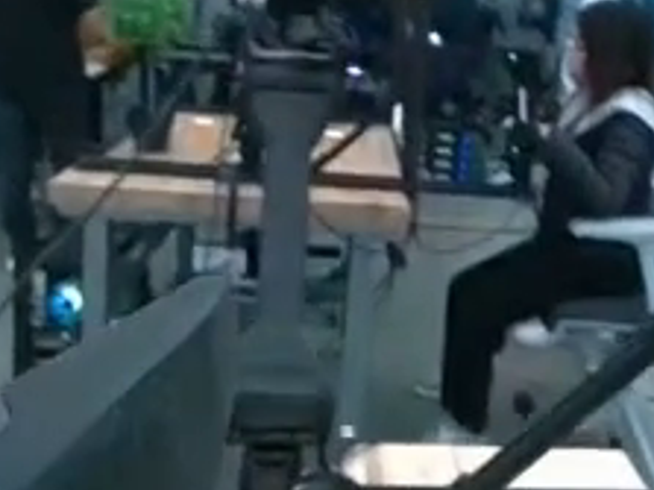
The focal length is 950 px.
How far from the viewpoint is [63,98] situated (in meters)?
3.160

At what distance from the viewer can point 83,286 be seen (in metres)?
2.181

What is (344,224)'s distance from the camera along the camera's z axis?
6.201 ft

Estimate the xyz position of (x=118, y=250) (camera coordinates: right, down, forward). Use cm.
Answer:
(-48.3, 0.8, 229.5)

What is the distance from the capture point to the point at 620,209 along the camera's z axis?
78.46 inches

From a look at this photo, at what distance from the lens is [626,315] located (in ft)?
7.160

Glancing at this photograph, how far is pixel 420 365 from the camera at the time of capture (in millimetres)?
2866

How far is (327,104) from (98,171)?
137.1 cm

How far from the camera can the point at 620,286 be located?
7.059ft

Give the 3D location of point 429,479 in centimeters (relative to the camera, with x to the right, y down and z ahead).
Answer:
(9.7, 21.5, 89.6)

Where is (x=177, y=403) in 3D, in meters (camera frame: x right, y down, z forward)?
(-0.013, 0.014, 0.089)

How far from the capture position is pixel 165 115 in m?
2.534

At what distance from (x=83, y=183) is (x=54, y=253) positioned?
682mm

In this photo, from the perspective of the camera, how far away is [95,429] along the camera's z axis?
75 millimetres

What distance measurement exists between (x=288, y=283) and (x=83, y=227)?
144.0cm

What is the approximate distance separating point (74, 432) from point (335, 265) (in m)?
2.095
